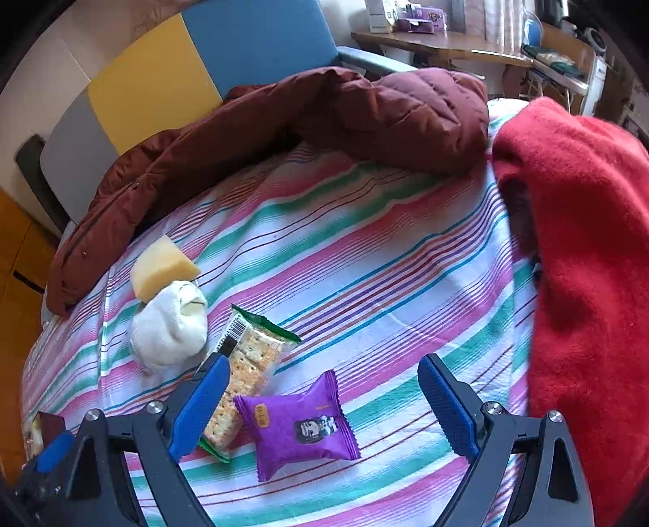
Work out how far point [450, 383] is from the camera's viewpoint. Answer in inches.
3.3 in
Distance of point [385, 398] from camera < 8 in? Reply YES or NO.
YES
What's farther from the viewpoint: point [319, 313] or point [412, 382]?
point [319, 313]
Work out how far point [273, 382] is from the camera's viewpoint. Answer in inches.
6.3 in
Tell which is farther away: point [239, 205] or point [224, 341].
point [239, 205]
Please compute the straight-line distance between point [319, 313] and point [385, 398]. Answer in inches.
2.9 in
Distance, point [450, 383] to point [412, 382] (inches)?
2.4 in
